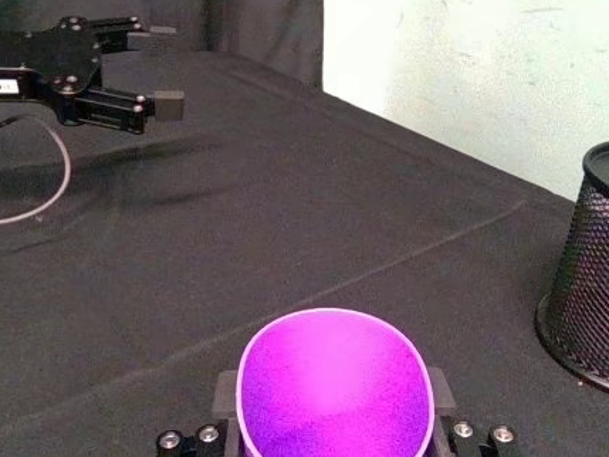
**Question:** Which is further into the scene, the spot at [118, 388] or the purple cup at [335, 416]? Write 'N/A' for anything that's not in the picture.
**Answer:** spot at [118, 388]

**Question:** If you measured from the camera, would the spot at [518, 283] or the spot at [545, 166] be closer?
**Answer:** spot at [518, 283]

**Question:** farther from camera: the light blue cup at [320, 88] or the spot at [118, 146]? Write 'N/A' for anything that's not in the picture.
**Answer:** N/A

